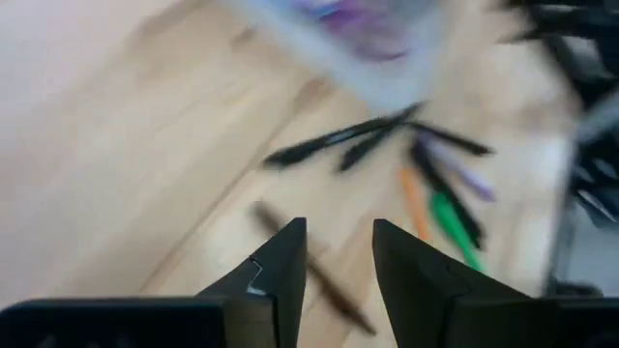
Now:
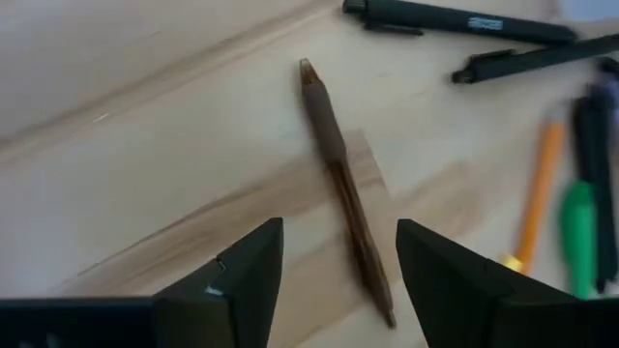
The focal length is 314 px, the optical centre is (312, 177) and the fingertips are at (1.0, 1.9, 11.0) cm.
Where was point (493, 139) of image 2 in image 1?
[374, 192]
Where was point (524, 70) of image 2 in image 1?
[373, 149]
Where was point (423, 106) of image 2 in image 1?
[328, 192]
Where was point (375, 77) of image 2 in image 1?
[296, 189]
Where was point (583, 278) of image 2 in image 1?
[466, 245]
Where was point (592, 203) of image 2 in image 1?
[449, 202]
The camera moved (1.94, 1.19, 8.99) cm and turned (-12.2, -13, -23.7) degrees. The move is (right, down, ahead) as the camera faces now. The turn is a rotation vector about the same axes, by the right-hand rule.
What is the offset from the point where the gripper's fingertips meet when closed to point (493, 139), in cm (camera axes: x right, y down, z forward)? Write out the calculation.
In image 1: (374, 192)
Lens distortion: small
With the camera's turn undone = (374, 192) rotated by (12.2, 13, 23.7) degrees = (453, 166)
Shift in x = 453 - 493 = -40 px
Pixels from centre = 453 - 312 = 141 px
Depth = (focal length · move right - pixels from centre · move ahead) / shift = (314 · 1.94 - 141 · 8.99) / (-40) = (609.16 - 1267.59) / (-40) = -658.43 / (-40) = 16.5 cm
Right of the camera = (x - centre x) · depth / focal length = (493 - 312) · 16.5 / 314 = 9.5 cm
Down from the camera = (y - centre y) · depth / focal length = (139 - 177) · 16.5 / 314 = -2.0 cm
From the fingertips = (right, down, depth) - fingertips = (9.5, -2.0, 16.5) - (1.0, 1.9, 11.0) = (8.5, -3.9, 5.5) cm
Between the fingers? no
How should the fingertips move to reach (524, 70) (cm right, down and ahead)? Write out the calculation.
In image 1: (373, 149)
Lens distortion: small
With the camera's turn undone = (373, 149) rotated by (12.2, 13, 23.7) degrees = (475, 122)
Shift in y = 122 - 70 = 52 px
Pixels from centre = 122 - 177 = -55 px
Depth = (focal length · move down - pixels from centre · move ahead) / shift = (314 · 1.19 - (-55) · 8.99) / 52 = (373.66 - (-494.45)) / 52 = 868.11 / 52 = 16.7 cm
Right of the camera ≈ 11.5 cm
Down from the camera ≈ -5.8 cm
From the fingertips = (right, down, depth) - fingertips = (11.5, -5.8, 16.7) - (1.0, 1.9, 11.0) = (10.5, -7.7, 5.7) cm
Between the fingers? no
